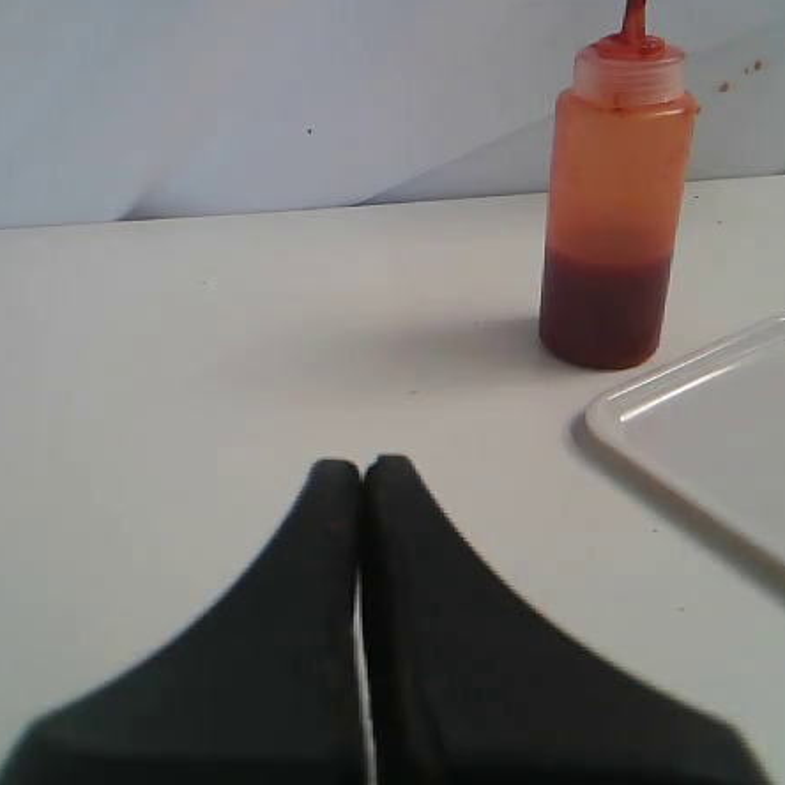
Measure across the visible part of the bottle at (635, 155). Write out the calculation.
Actual size ≈ 6.8 cm
Opposite edges: (554, 142), (686, 164)
Apparent size = sqrt((686 - 554)^2 + (164 - 142)^2) = 134 px
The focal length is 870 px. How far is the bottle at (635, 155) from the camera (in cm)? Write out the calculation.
Distance = focal length * actual size / apparent size = 870 * 6.8 / 134 = 44.1 cm
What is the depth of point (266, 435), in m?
0.44
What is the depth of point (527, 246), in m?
0.63
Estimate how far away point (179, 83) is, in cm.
63.6
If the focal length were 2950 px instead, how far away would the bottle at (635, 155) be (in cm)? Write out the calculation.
Distance = focal length * actual size / apparent size = 2950 * 6.8 / 134 = 149.7 cm
